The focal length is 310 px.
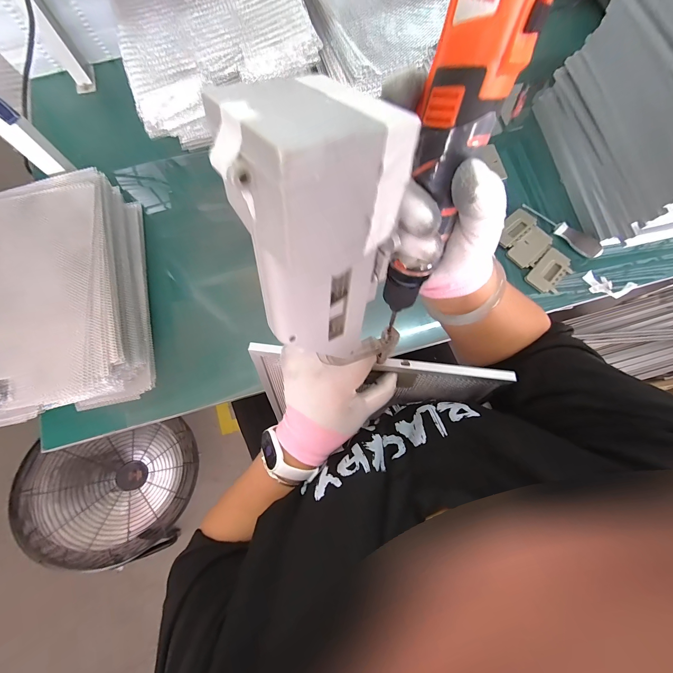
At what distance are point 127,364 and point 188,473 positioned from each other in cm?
73.2

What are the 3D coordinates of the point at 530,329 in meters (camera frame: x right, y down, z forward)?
(0.212, -0.008, 0.336)

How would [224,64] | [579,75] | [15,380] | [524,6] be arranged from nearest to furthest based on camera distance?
[524,6] < [15,380] < [224,64] < [579,75]

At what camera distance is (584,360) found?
29.5 centimetres

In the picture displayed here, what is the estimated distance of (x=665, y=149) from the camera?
0.425 metres

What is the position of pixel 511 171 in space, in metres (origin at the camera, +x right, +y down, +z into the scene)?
(0.412, -0.387, 0.723)

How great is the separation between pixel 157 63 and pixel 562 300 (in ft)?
3.109

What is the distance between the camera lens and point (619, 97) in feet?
1.562

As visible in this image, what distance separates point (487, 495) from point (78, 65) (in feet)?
3.291

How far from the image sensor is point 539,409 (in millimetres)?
272

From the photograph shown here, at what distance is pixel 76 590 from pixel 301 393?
1.947m

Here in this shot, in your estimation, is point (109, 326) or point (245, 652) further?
point (109, 326)

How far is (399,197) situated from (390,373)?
0.745 feet

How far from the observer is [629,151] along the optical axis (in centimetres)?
47.9

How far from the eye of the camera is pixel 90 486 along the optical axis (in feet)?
2.689

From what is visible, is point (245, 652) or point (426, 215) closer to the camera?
point (426, 215)

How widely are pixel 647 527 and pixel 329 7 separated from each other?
0.853 m

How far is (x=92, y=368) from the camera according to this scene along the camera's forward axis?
0.408 metres

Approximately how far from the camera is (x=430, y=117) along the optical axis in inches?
5.85

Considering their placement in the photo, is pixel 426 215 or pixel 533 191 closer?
pixel 426 215

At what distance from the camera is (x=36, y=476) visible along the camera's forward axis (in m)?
0.751

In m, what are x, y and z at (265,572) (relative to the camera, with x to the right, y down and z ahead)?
(-0.053, 0.176, 0.228)

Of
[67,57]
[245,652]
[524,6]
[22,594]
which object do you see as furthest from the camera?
[22,594]
